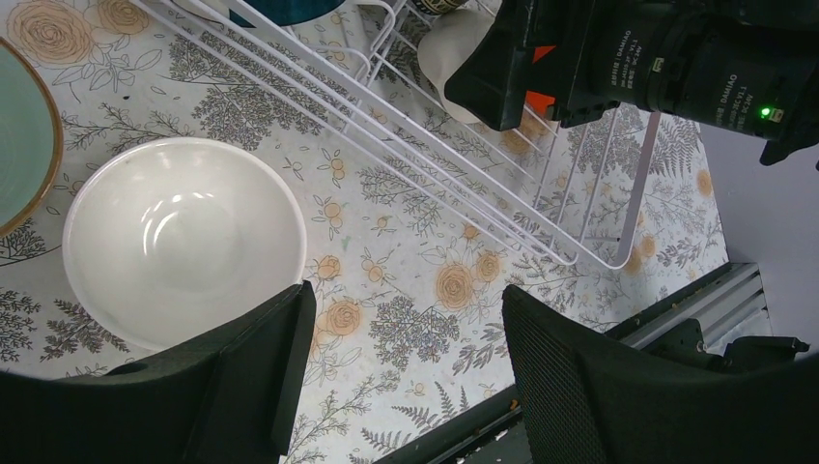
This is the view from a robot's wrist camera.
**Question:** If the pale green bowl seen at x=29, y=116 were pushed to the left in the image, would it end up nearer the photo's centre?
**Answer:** no

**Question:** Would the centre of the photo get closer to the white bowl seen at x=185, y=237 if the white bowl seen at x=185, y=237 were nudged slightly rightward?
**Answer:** yes

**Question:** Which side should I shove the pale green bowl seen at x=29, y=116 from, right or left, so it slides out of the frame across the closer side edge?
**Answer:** right

